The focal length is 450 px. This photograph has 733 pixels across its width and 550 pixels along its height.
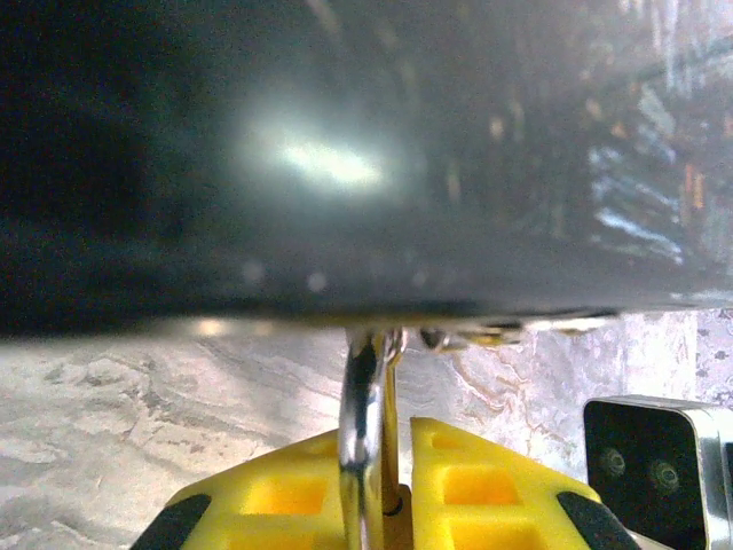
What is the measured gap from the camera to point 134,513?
0.306 feet

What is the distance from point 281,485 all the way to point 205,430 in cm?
4.4

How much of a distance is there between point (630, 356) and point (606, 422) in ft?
0.698

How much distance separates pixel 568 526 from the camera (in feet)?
0.177

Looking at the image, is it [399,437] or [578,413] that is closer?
[399,437]

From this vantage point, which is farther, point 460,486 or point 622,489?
point 622,489

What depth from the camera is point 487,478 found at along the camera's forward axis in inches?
2.63

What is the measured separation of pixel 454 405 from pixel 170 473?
0.108 metres

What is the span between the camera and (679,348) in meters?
0.455

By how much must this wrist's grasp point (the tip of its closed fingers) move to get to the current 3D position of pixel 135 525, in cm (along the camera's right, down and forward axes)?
(-5.1, 1.7, 0.0)

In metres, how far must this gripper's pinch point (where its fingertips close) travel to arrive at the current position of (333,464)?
0.024

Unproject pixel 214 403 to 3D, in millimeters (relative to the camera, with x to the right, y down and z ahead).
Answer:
(-37, 30, 106)

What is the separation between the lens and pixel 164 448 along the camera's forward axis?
0.320ft

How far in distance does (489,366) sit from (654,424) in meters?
0.066

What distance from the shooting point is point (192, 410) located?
10.2 cm

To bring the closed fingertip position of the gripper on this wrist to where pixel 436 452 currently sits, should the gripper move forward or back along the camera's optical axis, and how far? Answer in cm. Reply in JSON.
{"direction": "back", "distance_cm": 1.9}

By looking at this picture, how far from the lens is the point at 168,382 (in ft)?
0.323

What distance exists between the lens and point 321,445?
7.7 centimetres

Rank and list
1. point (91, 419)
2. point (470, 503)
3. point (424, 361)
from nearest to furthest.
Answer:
point (470, 503), point (91, 419), point (424, 361)

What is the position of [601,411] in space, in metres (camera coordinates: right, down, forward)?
(0.081, 0.048, 0.157)

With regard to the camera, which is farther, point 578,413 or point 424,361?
point 578,413

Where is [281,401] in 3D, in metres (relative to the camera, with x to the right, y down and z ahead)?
(-0.024, 0.033, 0.119)

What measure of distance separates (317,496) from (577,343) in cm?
23.2

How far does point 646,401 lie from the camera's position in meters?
0.152

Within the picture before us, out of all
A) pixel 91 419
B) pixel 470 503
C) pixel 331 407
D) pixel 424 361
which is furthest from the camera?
pixel 424 361

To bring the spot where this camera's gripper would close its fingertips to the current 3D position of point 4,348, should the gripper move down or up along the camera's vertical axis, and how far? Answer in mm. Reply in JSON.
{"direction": "up", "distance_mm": 22}

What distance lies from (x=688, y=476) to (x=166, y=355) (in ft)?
0.489
